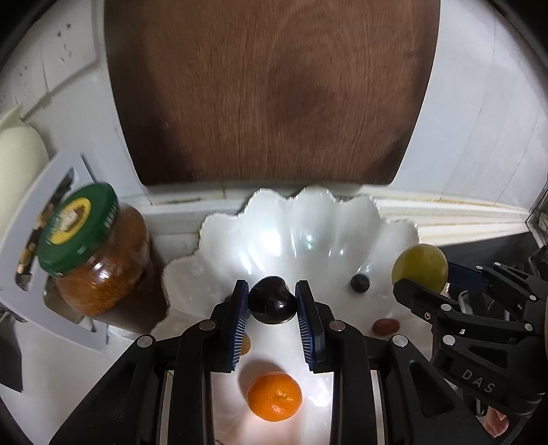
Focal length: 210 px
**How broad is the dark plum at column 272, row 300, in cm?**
2.6 centimetres

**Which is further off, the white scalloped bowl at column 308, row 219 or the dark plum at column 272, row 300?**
the white scalloped bowl

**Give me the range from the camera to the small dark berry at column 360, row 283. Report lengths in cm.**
21.1 centimetres

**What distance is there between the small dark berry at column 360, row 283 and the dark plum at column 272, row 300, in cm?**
13.9 centimetres

